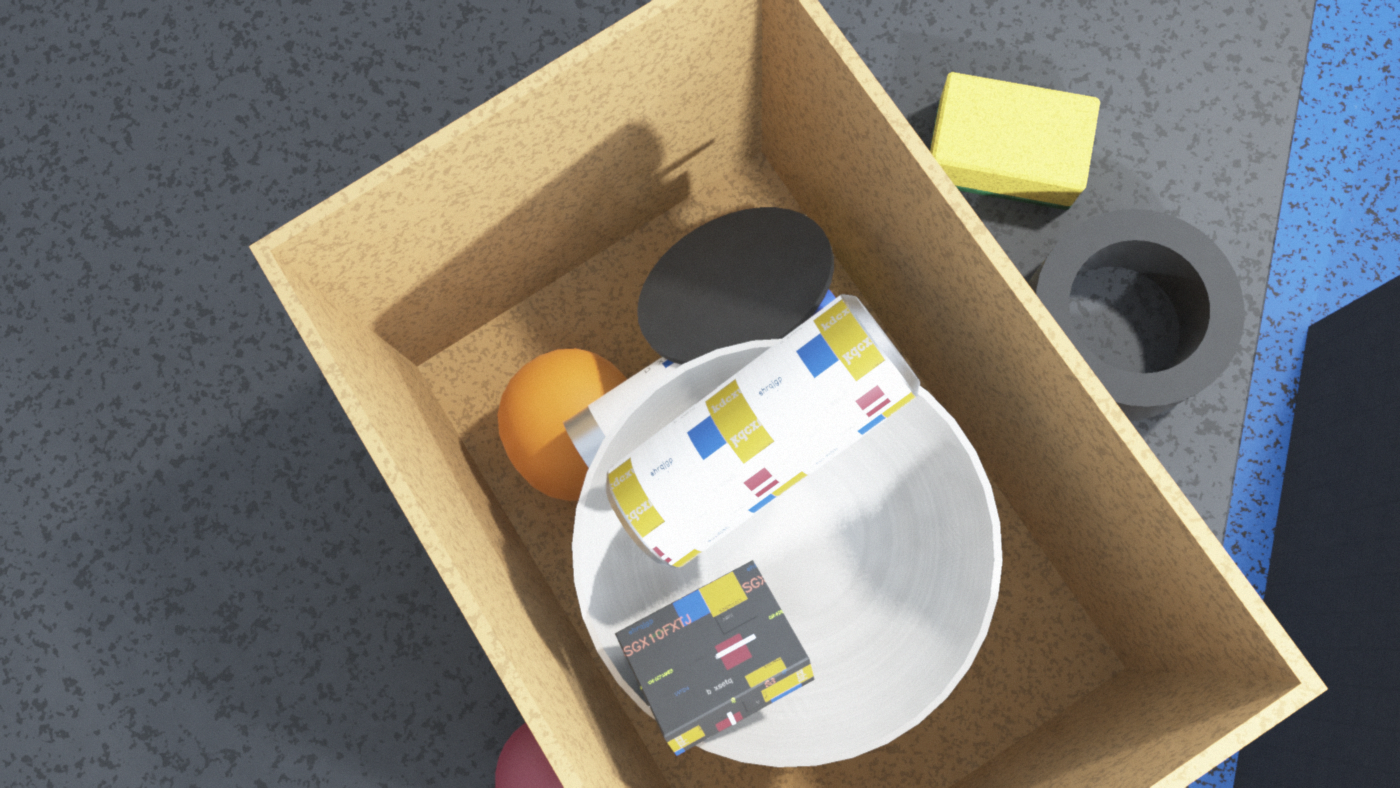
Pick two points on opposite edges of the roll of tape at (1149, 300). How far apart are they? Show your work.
Actual span ~ 11.1 cm
Edges: (1089, 219), (1211, 383)
Apparent span = sqrt((1211 - 1089)**2 + (383 - 219)**2) = 204 px
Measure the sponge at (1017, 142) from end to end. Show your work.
Actual span ~ 9.0 cm
Edges: (934, 128), (1090, 155)
Apparent span = sqrt((1090 - 934)**2 + (155 - 128)**2) = 158 px
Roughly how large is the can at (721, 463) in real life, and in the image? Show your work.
Actual span ~ 13.4 cm
Edges: (628, 534), (888, 338)
Apparent span = sqrt((888 - 628)**2 + (534 - 338)**2) = 326 px
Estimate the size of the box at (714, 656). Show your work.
Actual span ~ 6.8 cm
Edges: (644, 695), (785, 617)
Apparent span = sqrt((785 - 644)**2 + (695 - 617)**2) = 161 px
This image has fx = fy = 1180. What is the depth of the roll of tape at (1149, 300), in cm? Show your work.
Depth = focal length * actual span / apparent span = 1180 * 11.1 / 204 = 64.2 cm
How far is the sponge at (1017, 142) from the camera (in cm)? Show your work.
Depth = focal length * actual span / apparent span = 1180 * 9.0 / 158 = 67.2 cm
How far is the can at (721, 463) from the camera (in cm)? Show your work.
Depth = focal length * actual span / apparent span = 1180 * 13.4 / 326 = 48.5 cm
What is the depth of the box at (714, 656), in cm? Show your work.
Depth = focal length * actual span / apparent span = 1180 * 6.8 / 161 = 49.8 cm
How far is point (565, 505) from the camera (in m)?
0.685
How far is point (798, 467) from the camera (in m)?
0.484
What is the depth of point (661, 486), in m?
0.485
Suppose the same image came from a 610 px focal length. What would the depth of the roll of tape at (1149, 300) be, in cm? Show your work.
Depth = focal length * actual span / apparent span = 610 * 11.1 / 204 = 33.2 cm
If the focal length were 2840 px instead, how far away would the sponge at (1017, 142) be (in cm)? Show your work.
Depth = focal length * actual span / apparent span = 2840 * 9.0 / 158 = 161.8 cm
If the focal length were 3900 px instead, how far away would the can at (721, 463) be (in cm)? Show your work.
Depth = focal length * actual span / apparent span = 3900 * 13.4 / 326 = 160.3 cm
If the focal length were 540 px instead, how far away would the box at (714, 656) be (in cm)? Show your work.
Depth = focal length * actual span / apparent span = 540 * 6.8 / 161 = 22.8 cm
